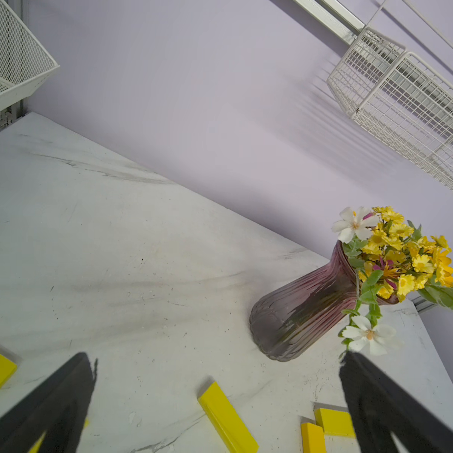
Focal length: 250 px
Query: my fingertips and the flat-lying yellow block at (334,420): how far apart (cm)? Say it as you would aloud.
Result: forty-four centimetres
